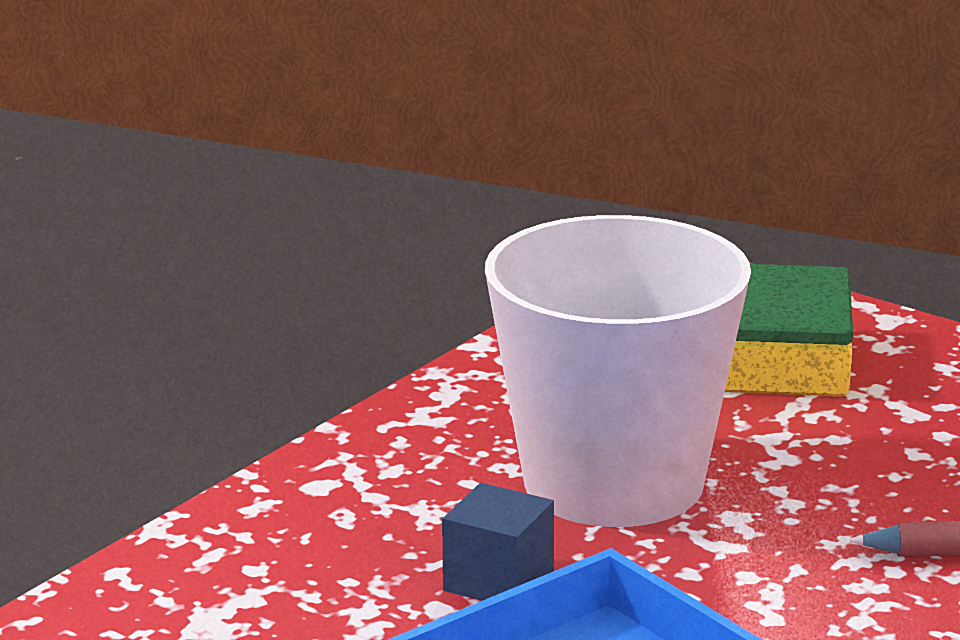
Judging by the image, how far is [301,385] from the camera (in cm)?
99.2

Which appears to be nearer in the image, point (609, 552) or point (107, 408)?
point (609, 552)

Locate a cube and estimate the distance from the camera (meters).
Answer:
(496, 541), 0.840 meters

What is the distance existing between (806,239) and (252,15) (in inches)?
17.48

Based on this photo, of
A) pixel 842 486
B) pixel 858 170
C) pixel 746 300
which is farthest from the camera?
pixel 858 170

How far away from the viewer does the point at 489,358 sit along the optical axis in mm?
1011

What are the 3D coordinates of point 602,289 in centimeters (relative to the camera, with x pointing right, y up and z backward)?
(4.2, 1.1, -93.1)

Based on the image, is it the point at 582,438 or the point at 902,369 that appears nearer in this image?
the point at 582,438

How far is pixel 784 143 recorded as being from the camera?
1.356 m

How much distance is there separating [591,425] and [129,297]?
262 millimetres

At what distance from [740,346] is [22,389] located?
0.865ft

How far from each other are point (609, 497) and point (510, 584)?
60 millimetres

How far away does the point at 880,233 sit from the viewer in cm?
135.5

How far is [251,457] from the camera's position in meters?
0.941

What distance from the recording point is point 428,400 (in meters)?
0.980

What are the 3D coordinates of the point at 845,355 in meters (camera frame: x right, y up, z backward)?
(0.132, -0.013, -0.971)

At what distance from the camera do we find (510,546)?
839mm

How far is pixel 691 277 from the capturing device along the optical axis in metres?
0.919
